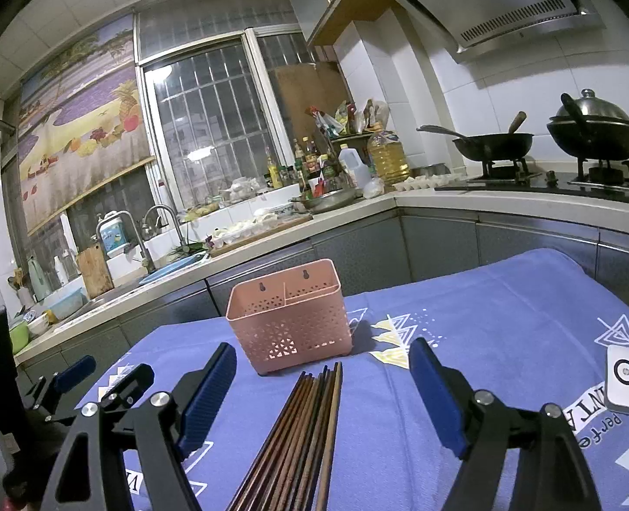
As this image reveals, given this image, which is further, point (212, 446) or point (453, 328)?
point (453, 328)

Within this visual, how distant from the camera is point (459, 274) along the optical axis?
0.497m

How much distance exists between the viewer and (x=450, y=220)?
754mm

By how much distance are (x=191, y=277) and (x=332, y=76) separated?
1.478 m

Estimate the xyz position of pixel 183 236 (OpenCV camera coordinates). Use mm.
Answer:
(-666, -106, 1246)

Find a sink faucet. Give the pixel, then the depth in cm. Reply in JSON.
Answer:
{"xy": [180, 236], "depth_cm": 113.6}

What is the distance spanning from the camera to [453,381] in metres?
0.081

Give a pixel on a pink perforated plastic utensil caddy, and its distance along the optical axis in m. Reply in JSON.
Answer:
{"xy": [287, 316], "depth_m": 0.345}

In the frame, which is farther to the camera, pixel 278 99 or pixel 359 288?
pixel 278 99

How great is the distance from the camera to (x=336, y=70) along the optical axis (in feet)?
4.772

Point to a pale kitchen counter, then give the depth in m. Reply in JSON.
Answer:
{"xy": [355, 211], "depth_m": 0.943}

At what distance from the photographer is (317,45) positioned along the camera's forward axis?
1304 mm

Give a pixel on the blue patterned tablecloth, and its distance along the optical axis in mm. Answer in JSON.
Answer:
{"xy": [516, 309], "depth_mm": 319}

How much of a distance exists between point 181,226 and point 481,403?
1410 mm

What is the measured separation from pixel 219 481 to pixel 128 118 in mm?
1688

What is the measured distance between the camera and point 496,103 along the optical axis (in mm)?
821

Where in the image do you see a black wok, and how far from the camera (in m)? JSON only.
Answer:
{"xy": [494, 145], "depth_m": 0.634}

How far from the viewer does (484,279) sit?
1.427 ft

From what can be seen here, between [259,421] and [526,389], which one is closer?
[526,389]

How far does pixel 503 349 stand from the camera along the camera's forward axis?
26.3 cm

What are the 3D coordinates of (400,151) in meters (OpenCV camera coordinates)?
(0.397, -0.492, 1.147)

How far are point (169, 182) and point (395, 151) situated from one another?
3.944 feet
